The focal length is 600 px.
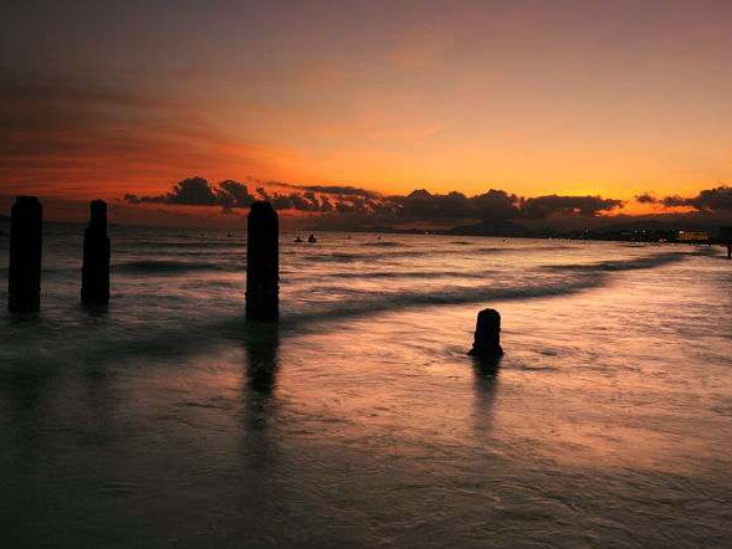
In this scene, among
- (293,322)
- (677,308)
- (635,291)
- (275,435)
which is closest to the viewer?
(275,435)

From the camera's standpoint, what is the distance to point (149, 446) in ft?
21.7

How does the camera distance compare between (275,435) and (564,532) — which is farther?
(275,435)

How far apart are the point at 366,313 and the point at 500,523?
620 inches

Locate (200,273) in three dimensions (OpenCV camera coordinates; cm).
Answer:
(-1132, -4, 4076)

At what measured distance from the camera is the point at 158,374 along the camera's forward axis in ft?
34.8

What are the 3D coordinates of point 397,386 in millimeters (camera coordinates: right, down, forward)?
(502, 1826, 9712)

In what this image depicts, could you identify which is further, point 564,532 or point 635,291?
point 635,291

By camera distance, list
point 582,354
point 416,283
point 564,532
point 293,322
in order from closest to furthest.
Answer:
point 564,532 → point 582,354 → point 293,322 → point 416,283

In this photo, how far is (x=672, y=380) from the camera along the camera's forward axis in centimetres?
1057

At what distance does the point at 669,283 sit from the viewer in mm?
34717

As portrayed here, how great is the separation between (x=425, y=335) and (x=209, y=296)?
1320 cm

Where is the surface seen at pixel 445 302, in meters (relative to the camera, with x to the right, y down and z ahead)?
(3.34, 1.18, 25.24)

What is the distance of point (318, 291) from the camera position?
28811mm

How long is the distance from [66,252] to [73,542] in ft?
221

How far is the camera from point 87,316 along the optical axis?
17358 millimetres

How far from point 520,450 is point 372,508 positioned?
2.34 meters

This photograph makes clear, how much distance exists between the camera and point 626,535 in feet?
15.7

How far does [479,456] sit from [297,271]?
3936 centimetres

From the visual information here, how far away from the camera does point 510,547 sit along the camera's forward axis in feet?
15.0

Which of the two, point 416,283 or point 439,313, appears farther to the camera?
point 416,283

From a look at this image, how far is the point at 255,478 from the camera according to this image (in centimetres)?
579

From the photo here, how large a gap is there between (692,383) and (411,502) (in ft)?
24.1
